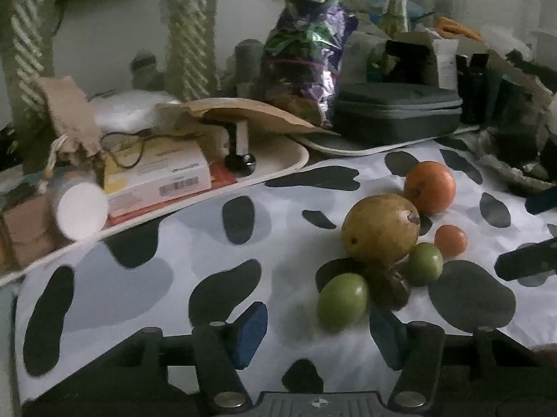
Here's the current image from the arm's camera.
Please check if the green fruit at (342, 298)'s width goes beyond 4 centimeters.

No.

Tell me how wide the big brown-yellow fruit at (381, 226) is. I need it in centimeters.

5.3 centimeters.

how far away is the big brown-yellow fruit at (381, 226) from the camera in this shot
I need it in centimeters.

19.6 centimeters.

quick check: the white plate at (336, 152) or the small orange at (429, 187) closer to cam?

The small orange.

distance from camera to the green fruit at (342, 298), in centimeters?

17.3 centimeters.

